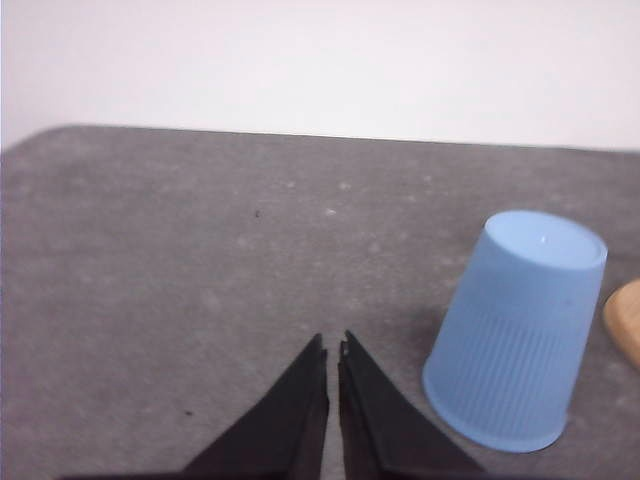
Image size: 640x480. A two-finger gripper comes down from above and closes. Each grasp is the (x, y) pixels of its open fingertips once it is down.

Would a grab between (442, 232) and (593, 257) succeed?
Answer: No

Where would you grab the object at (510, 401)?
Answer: [[443, 268], [616, 322]]

